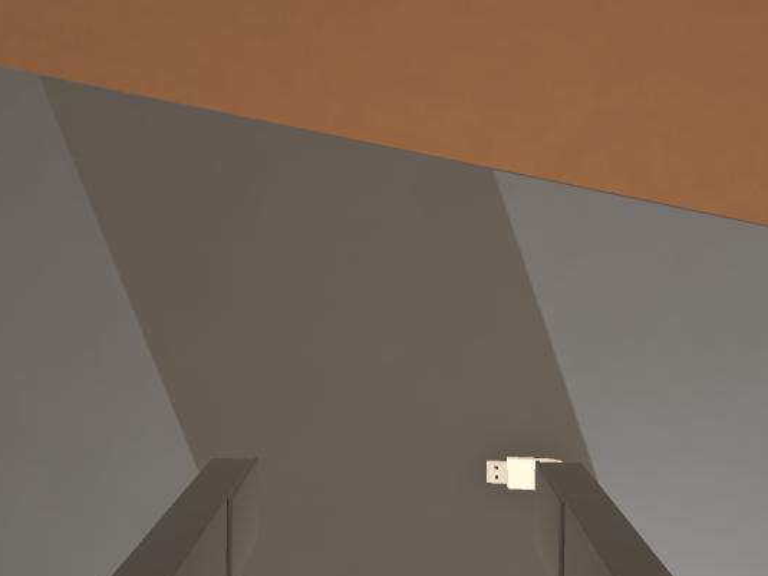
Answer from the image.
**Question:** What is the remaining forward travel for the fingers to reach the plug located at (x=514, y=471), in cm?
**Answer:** 18.0

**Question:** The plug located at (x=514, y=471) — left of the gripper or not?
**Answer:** no

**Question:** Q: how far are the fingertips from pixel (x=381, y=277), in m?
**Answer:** 0.241

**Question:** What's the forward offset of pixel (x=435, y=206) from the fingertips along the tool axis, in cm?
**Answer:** 24.5

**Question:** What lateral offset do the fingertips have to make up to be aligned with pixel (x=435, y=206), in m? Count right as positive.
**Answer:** 0.026

